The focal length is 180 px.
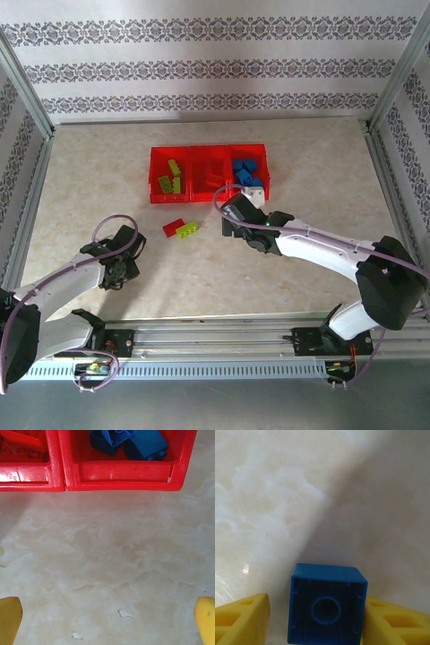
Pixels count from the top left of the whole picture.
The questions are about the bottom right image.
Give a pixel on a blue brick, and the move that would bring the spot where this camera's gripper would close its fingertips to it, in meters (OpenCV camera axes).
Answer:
(327, 606), offset (0.008, -0.001, -0.008)

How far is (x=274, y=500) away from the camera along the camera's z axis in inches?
3.56

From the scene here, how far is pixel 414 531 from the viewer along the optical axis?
96 mm

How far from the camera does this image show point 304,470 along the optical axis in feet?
0.293

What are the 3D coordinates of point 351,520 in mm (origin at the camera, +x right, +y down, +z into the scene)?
(15, -9, 94)

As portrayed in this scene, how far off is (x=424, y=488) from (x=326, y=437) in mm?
56

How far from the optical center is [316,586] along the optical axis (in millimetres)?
84

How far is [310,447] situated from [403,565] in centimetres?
7.9

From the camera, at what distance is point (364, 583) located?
76 millimetres

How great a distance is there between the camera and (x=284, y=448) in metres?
0.087

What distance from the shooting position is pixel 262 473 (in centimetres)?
8.8

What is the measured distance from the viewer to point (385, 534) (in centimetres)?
9.5

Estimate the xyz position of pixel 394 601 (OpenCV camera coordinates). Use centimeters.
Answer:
(4.0, 3.6, 10.1)

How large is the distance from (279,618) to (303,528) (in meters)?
0.054

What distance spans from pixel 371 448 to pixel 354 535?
0.147 feet
